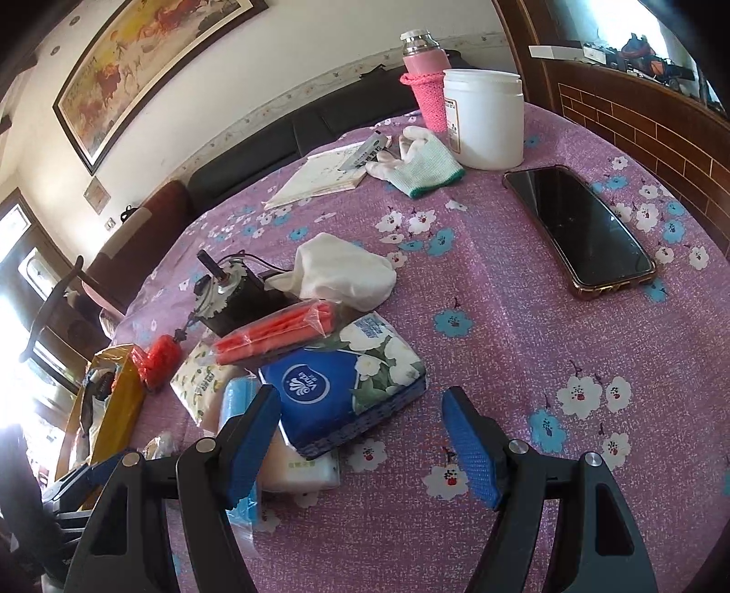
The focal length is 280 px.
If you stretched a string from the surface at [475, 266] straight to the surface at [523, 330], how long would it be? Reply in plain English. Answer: The distance is about 5.9 cm.
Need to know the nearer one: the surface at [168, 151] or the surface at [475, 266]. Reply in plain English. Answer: the surface at [475, 266]
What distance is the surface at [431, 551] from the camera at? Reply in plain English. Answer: That's 8.8 cm.
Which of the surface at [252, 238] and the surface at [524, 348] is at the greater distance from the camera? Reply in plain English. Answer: the surface at [252, 238]
